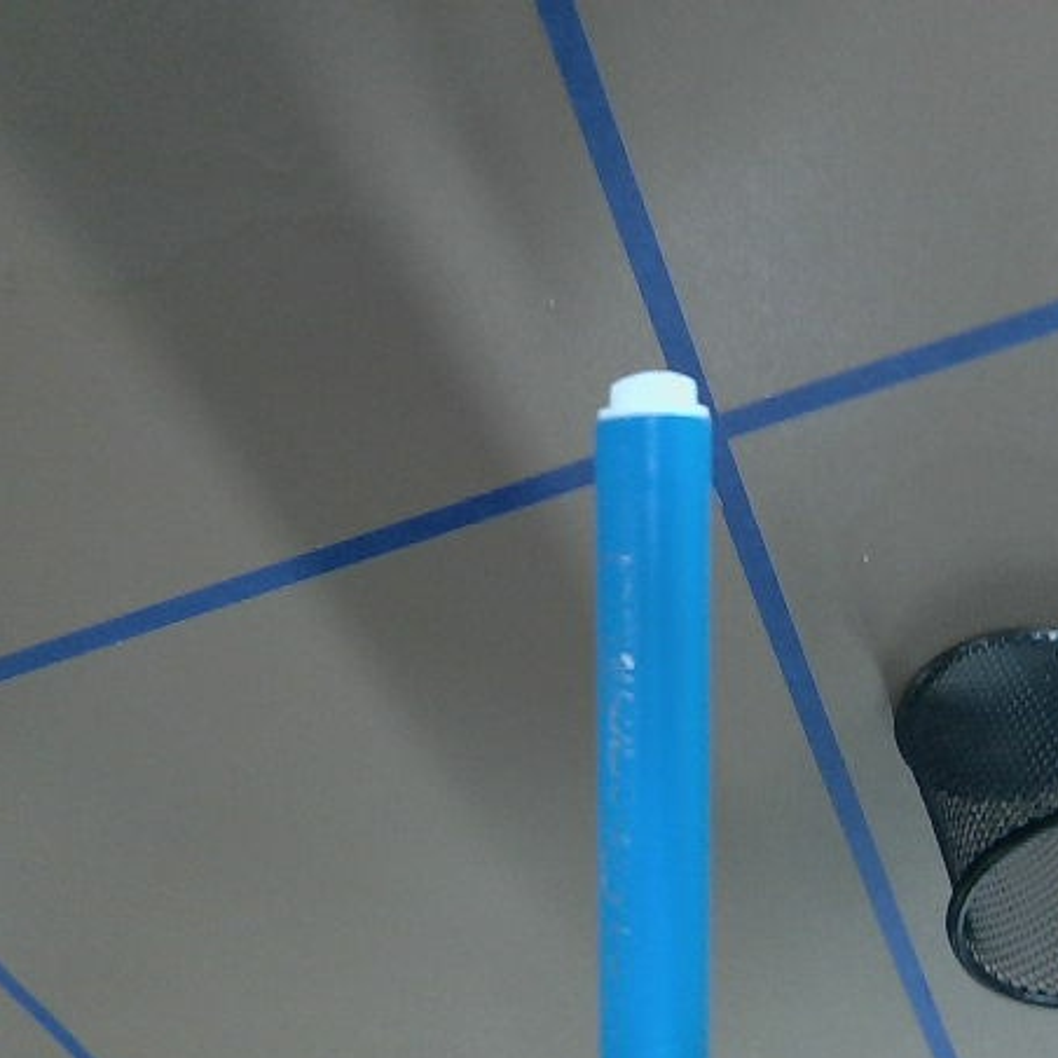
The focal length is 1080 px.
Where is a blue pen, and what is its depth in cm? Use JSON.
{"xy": [656, 422], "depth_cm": 11.8}
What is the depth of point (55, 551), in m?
0.392
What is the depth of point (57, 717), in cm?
43.3
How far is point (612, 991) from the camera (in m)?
0.128
